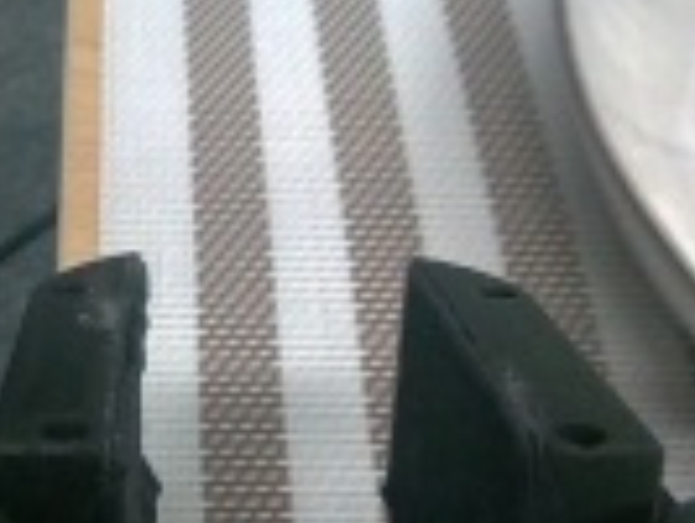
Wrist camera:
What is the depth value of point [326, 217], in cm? 17.6 centimeters
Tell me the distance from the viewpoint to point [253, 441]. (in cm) 15.1 centimeters
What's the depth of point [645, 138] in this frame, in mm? 169 millimeters
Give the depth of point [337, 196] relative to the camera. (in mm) 179 millimeters
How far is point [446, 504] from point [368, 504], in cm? 5.7 centimeters
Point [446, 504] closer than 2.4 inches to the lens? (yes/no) no
